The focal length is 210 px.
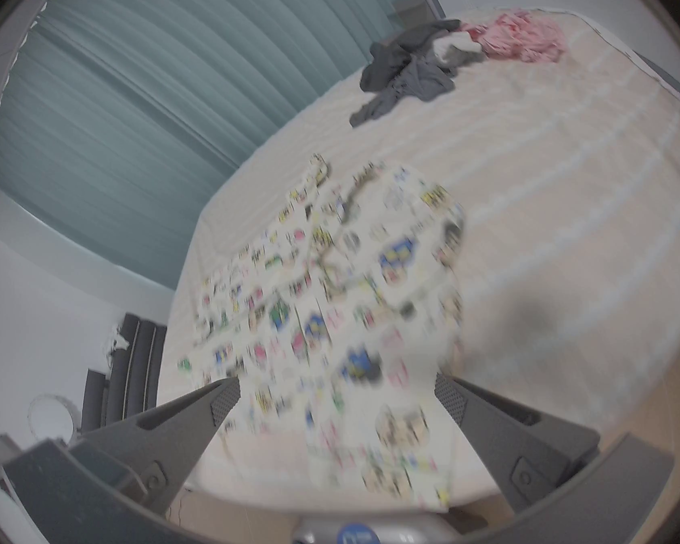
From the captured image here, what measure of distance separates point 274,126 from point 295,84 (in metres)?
0.318

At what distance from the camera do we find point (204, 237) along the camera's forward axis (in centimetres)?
84.5

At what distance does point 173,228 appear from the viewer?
1535 mm

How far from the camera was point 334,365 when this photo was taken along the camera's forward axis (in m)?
0.221

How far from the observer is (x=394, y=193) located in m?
0.279

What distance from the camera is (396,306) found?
8.55 inches

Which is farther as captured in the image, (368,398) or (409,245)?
(409,245)

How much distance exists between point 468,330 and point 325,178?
1.251ft

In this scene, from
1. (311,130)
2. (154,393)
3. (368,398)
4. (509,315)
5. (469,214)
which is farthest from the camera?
(154,393)

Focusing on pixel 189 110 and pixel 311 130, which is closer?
pixel 311 130

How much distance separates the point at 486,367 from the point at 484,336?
2.7cm

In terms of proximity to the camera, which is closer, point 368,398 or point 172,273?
point 368,398

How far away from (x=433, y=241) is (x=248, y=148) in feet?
5.052

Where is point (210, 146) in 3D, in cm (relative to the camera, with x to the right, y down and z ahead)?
(-88.9, -87.9, 116.3)

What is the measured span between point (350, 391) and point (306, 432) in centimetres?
8.5

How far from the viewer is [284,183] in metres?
0.563

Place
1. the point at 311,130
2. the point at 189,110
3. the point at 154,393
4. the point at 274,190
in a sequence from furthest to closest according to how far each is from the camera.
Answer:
the point at 154,393 → the point at 189,110 → the point at 311,130 → the point at 274,190

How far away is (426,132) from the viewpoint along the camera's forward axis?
325 millimetres

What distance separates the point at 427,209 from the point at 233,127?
150.4 centimetres

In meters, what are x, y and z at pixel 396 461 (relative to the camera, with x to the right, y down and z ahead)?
(0.055, 0.176, 0.150)

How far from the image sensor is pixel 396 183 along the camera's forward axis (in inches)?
10.96

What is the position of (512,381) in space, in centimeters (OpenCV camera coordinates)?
(14.6, 9.0, 13.2)

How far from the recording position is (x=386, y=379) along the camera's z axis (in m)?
0.184
